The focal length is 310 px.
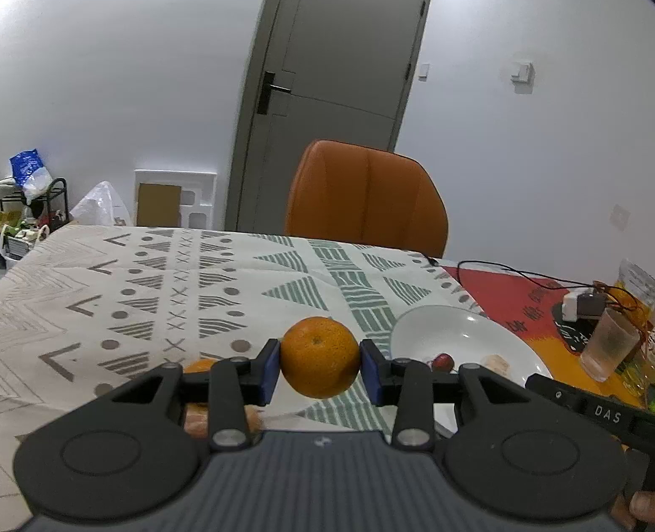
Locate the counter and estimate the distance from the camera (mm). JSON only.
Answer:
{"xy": [115, 294], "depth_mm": 289}

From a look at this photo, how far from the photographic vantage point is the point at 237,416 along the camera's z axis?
0.066m

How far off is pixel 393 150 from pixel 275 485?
1847 mm

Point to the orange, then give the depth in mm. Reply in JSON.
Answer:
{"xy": [320, 356], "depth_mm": 122}

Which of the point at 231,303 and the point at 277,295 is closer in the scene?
the point at 231,303

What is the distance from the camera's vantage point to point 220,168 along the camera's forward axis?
1512 mm

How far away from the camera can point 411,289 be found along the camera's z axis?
0.454 metres

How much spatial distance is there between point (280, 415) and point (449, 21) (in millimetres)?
1773

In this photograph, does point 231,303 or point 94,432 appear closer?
point 94,432

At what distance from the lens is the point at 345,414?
0.780ft

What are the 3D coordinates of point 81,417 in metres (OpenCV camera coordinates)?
(-0.060, 0.036, 0.052)

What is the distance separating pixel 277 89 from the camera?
1.390 metres

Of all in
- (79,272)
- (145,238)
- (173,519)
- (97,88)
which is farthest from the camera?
(97,88)

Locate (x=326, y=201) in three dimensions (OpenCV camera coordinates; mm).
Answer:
(-3, -151, 722)

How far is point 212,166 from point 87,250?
1277 mm

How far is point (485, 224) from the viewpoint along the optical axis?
1063 millimetres

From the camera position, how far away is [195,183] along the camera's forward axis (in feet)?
4.883

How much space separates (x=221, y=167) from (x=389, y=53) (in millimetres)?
1114

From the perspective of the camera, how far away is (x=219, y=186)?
1547 mm
